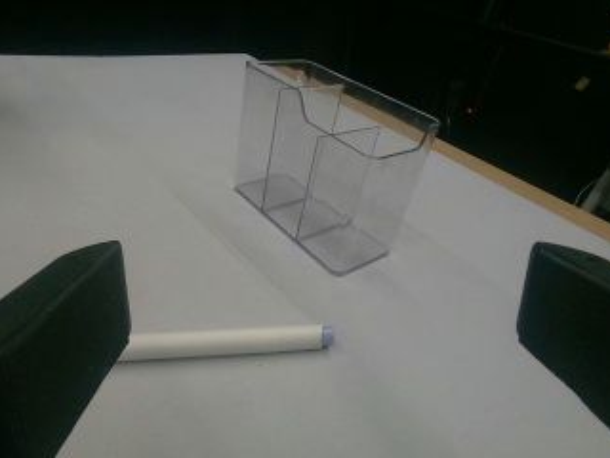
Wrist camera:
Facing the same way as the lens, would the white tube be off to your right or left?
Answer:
Left.
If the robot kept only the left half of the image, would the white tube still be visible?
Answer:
Yes.
